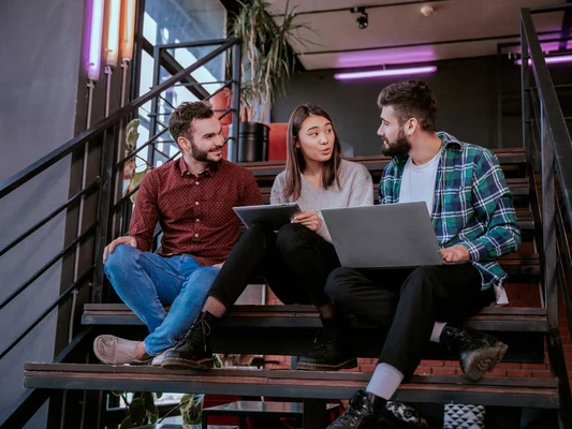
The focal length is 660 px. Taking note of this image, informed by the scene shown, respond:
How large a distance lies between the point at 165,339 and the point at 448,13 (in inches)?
196

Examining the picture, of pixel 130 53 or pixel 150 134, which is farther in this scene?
pixel 150 134

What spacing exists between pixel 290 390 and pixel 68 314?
112 cm

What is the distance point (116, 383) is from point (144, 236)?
0.62 m

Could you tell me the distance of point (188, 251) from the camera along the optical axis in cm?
252

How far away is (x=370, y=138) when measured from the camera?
23.1 ft

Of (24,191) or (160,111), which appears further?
(160,111)

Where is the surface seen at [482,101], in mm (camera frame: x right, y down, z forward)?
(2065, -1190, 6895)

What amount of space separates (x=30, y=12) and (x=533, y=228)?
92.1 inches

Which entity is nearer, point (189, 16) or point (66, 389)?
point (66, 389)

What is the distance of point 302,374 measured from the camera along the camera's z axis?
6.28 feet

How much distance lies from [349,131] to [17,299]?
4.98 meters

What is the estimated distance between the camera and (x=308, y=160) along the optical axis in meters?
2.59

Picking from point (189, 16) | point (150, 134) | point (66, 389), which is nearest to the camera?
point (66, 389)

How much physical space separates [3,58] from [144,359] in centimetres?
154

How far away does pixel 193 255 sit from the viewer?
8.24 feet

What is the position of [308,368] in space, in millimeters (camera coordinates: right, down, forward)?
(70, 475, 2030)

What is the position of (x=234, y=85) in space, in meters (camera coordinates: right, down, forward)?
(-0.32, -0.80, 4.08)

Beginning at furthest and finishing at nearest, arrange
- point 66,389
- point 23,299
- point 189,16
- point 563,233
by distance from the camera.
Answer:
1. point 189,16
2. point 23,299
3. point 66,389
4. point 563,233

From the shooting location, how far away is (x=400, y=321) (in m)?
1.78

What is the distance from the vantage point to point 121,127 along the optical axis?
2968mm

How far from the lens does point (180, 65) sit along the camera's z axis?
17.5 ft

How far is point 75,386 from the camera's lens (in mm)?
2111
